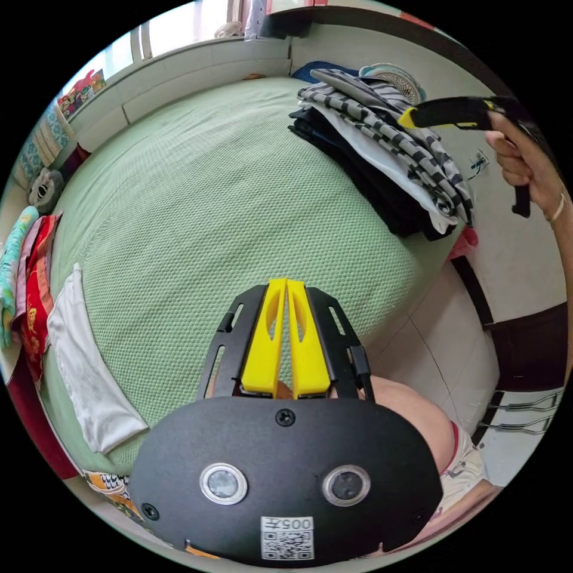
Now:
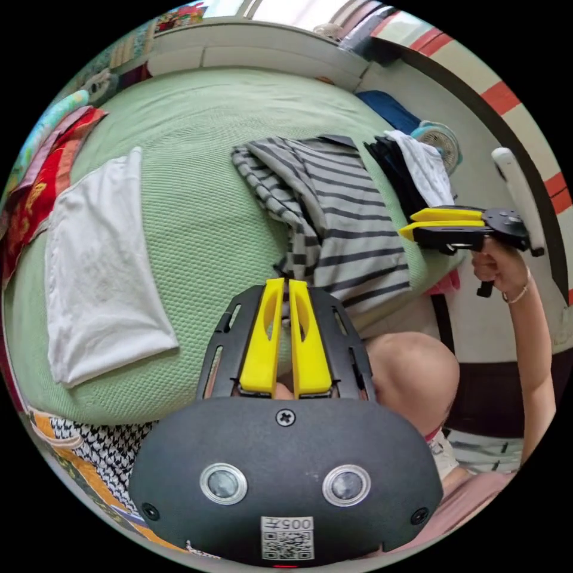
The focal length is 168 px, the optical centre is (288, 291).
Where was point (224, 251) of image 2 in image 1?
[146, 351]
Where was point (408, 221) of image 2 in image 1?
[371, 204]
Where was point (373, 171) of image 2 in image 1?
[305, 157]
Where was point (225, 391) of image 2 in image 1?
on the gripper
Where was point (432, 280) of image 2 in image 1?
[435, 268]
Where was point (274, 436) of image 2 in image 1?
on the gripper
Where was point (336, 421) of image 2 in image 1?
on the gripper
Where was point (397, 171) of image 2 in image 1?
[332, 142]
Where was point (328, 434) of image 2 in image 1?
on the gripper
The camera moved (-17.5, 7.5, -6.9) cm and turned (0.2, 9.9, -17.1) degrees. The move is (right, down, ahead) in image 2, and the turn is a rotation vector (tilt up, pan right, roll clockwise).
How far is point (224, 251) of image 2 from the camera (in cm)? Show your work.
In image 1: (146, 351)
Lens distortion: too large to triangulate
Estimated depth ≈ 22.0 cm
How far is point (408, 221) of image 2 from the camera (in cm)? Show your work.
In image 1: (371, 204)
Lens distortion: too large to triangulate
Estimated depth ≈ 36.9 cm
